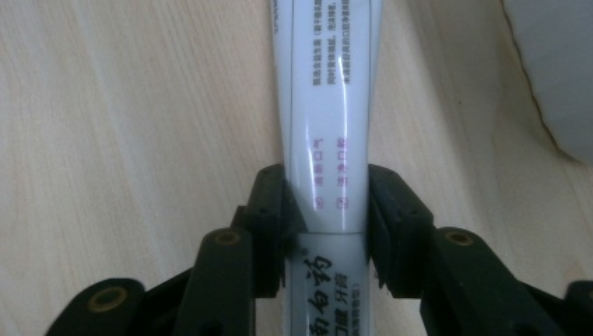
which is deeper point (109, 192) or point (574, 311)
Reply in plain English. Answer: Between point (109, 192) and point (574, 311), the more distant from the lens is point (109, 192).
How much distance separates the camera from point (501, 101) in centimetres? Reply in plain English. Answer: Measured from the camera, point (501, 101) is 12 centimeters away.
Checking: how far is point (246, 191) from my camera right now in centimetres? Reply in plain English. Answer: The range from the camera to point (246, 191) is 12 centimeters.
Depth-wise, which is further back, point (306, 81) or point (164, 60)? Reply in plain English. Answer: Seen from the camera, of point (306, 81) and point (164, 60) the further one is point (164, 60).
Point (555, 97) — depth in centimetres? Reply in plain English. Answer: Relative to the camera, point (555, 97) sits at a depth of 10 centimeters.
